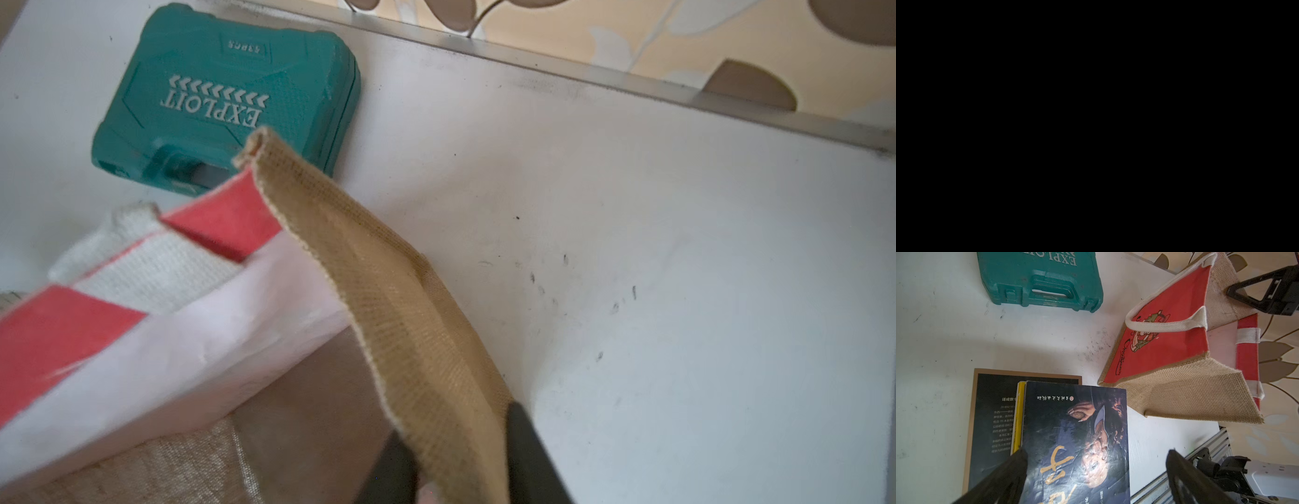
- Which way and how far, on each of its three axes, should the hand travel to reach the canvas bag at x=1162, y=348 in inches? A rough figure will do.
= right by 4 / up by 1 / forward by 6
